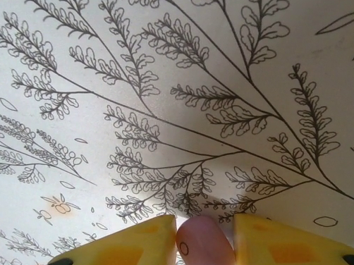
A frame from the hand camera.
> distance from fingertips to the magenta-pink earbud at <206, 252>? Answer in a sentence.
The magenta-pink earbud at <206, 252> is located 9 mm from the end effector's fingertips.
